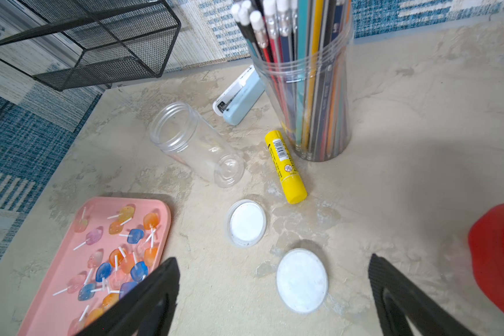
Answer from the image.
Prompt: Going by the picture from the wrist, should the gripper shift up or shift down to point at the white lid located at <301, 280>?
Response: down

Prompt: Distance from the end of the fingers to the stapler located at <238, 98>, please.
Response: 27.6 cm

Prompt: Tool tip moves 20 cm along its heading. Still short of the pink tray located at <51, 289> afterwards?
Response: no

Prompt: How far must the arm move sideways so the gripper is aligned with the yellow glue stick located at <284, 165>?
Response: right 1.0 cm

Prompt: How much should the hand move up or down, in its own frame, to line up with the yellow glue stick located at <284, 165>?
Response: down 2.8 cm

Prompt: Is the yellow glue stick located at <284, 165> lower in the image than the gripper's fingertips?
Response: no

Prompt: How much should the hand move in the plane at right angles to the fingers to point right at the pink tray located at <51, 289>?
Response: left 35.6 cm, then down 22.2 cm

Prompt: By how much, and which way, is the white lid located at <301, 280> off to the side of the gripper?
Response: right 2.6 cm

